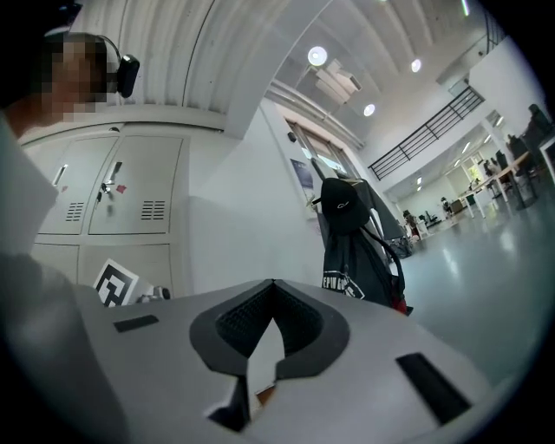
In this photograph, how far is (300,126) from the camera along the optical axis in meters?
3.49

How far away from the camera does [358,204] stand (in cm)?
49.0

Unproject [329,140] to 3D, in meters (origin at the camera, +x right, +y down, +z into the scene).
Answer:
(2.014, -2.864, 4.290)

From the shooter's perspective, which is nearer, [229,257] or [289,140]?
[229,257]

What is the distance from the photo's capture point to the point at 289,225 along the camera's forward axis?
113.9 cm

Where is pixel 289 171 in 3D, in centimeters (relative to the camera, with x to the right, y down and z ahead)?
(15.5, -54.9, 150.3)

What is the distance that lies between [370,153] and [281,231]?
20.489 ft

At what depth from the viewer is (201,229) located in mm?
768

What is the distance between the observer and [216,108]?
114.3cm

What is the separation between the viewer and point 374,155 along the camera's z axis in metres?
4.59

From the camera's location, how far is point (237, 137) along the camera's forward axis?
1.33 metres

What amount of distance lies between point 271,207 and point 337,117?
515.8 cm

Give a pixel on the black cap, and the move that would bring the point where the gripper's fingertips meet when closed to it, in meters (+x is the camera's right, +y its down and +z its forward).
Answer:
[344, 204], offset (0.282, -0.105, 0.381)

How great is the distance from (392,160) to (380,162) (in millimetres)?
525

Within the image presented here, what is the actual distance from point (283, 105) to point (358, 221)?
156.39 inches

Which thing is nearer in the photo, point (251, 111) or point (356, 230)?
point (356, 230)

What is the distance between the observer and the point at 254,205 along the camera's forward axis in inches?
41.53

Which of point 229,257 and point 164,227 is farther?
point 229,257
